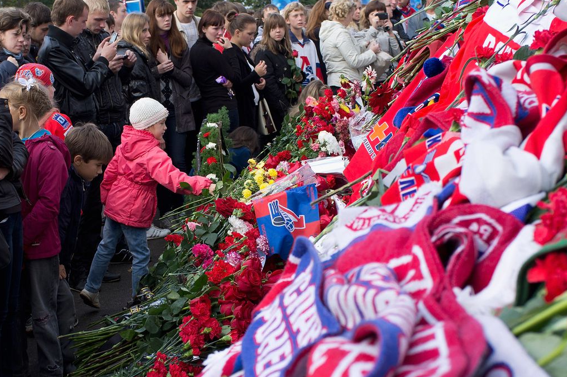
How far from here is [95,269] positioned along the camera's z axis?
5.79 meters

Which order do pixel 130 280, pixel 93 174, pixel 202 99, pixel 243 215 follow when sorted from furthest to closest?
pixel 202 99, pixel 130 280, pixel 93 174, pixel 243 215

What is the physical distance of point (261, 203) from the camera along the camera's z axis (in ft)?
9.20

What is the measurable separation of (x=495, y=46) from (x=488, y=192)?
1199 millimetres

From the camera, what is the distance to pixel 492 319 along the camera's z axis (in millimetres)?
1249

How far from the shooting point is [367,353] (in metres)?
1.15

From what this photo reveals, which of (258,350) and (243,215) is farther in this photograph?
(243,215)

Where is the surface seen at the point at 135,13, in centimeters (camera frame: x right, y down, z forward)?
(-153, -180, 837)

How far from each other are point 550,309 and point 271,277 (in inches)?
58.1

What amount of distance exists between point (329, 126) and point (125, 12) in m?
5.90

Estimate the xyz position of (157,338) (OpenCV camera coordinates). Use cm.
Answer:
(-55, 66, 350)

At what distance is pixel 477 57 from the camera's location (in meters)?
2.67

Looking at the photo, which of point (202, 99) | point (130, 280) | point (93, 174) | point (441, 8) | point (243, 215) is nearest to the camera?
point (243, 215)

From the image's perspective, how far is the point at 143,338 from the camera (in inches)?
150

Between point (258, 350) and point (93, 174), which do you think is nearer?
point (258, 350)

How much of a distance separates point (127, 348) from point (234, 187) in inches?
48.1

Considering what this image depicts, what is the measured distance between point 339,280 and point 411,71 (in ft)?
8.07

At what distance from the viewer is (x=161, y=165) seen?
547 centimetres

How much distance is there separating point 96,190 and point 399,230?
539 centimetres

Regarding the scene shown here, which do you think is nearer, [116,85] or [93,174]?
[93,174]

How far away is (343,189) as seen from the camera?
2692mm

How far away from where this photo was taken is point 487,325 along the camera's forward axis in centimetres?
124

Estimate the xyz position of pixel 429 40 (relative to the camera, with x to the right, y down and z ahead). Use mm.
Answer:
(666, -675, 3863)
